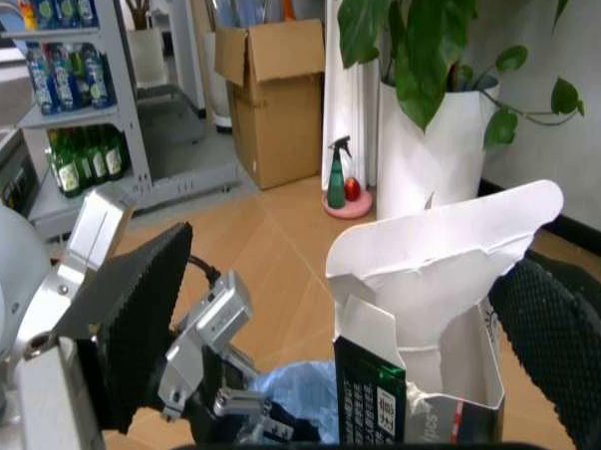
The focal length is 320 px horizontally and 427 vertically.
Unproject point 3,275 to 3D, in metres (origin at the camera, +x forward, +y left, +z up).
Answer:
(0.204, 0.195, -0.025)

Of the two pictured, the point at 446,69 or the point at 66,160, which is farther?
the point at 66,160

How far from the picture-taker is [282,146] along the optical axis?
1.562 m

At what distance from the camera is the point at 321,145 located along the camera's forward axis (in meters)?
1.652

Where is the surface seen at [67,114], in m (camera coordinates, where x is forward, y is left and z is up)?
(1.257, 0.938, 0.332)

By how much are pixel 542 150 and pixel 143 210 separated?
1.671 meters

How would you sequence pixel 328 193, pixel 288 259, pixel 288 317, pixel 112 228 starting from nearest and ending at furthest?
pixel 112 228 < pixel 288 317 < pixel 288 259 < pixel 328 193

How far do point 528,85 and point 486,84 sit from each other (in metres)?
0.313

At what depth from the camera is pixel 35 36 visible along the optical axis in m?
1.145

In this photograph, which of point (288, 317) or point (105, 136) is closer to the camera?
point (288, 317)

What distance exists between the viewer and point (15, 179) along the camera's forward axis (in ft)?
4.373

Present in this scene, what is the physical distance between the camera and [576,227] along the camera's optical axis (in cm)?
113.3

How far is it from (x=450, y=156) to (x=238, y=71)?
0.927m

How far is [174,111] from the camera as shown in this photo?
270.2 centimetres

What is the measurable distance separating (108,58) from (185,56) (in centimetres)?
160.4

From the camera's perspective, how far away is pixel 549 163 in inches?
46.63

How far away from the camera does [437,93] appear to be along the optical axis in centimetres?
84.6

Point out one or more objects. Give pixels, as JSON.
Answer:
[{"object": "black-white carton", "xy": [426, 305]}]
